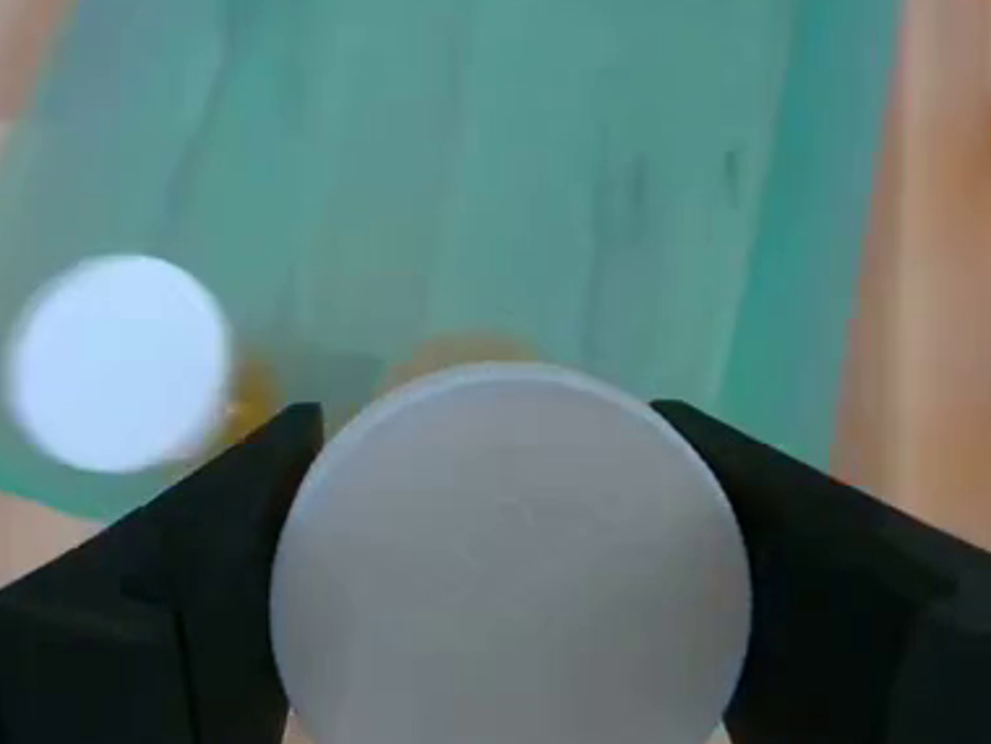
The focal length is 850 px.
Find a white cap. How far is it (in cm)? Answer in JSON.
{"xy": [118, 348], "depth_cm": 17.0}
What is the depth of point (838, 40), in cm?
26.0
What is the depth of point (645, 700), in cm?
7.2
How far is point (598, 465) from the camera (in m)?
0.07
